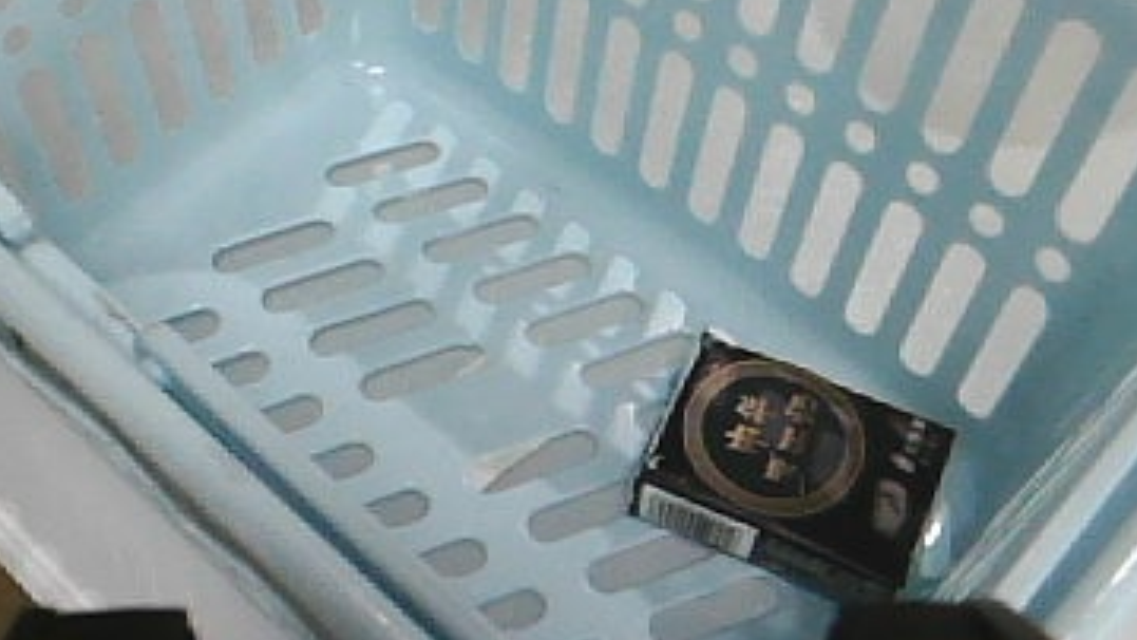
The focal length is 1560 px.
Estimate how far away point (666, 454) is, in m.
0.411
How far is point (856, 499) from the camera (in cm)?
40.4
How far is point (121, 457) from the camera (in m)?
0.249
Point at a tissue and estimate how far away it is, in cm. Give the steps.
Pixel: (796, 464)
Edges: (662, 424), (933, 523)
Size in pixels = √((933 − 662)² + (523 − 424)²) = 289 px
True size ≈ 7.3 cm
Distance = focal length × true size ÷ size in pixels = 1560 × 7.3 ÷ 289 = 39.4 cm
